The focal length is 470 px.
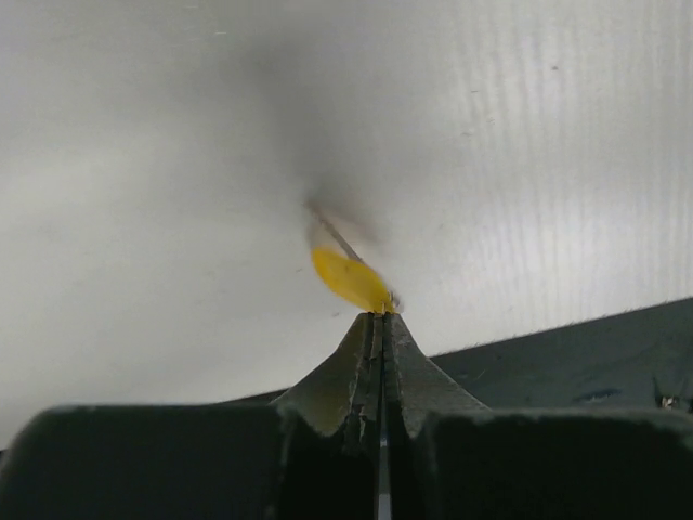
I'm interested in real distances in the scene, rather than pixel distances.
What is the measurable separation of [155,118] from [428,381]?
11.9cm

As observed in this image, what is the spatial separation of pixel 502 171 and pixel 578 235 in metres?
0.042

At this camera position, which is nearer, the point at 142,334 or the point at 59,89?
the point at 59,89

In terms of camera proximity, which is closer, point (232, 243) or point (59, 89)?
point (59, 89)

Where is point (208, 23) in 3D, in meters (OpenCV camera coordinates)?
(-0.038, -0.065, 0.133)

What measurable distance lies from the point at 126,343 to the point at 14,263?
0.178ft

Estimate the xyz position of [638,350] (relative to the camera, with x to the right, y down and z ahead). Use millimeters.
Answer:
(137, 42, 207)

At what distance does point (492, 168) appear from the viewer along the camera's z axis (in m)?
0.154

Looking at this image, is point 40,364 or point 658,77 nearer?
point 658,77

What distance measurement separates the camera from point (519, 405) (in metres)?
0.237

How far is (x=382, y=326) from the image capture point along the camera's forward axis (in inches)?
5.01

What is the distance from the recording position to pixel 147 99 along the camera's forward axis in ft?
0.486

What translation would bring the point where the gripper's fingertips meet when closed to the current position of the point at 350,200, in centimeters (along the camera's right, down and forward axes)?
(-1.0, -4.1, 1.8)

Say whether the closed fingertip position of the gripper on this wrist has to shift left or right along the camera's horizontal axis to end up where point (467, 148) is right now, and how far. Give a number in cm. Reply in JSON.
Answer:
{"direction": "right", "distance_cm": 2.8}

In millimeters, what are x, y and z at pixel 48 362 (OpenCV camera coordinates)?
(-139, 48, 231)

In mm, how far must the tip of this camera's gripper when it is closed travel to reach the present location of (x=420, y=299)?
49

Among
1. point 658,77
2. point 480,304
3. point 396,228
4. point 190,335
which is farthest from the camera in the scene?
point 190,335

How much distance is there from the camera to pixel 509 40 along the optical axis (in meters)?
0.129

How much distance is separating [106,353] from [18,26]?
14.0 centimetres

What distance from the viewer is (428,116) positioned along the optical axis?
0.145 metres

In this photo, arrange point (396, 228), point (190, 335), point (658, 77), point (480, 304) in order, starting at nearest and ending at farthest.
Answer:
point (658, 77), point (396, 228), point (480, 304), point (190, 335)

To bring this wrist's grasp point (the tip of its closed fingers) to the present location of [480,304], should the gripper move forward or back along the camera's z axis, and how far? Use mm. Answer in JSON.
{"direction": "forward", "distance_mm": 45}

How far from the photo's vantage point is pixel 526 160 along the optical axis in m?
0.152

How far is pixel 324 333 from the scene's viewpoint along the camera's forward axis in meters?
0.209

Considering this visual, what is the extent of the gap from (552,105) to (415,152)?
4.5 centimetres

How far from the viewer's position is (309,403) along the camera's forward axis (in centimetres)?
7.6

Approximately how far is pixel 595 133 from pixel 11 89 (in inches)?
7.09
